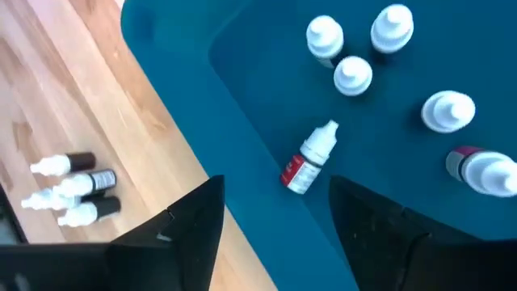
If the small bottle at (58, 165) were exchanged with the white cap at (393, 25), would the small bottle at (58, 165) have to travel rightward in the camera's view?
A. no
B. yes
Answer: B.
Sweeping the small bottle at (58, 165) closer to the white cap at (393, 25): fingers go on which side of the small bottle at (58, 165), left or right, in the camera view?
A. left
B. right
Answer: A.
If pixels are streamed from the bottom row upward, does the white cap at (393, 25) arrive after the small bottle at (58, 165)?
A. yes
B. no
Answer: A.
